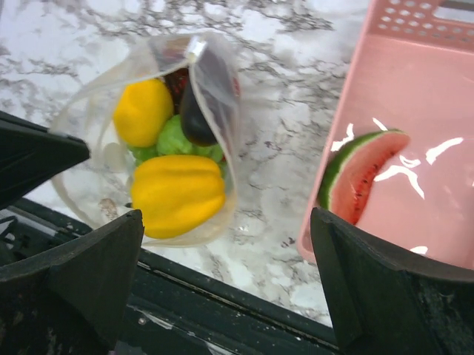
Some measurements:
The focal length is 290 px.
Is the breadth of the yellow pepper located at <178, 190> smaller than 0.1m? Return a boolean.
True
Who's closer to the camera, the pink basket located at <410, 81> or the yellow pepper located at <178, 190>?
The yellow pepper sits closer.
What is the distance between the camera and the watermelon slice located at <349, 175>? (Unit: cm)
About 34.2cm.
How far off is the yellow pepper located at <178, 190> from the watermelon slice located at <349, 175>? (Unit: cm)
I get 20.3cm.
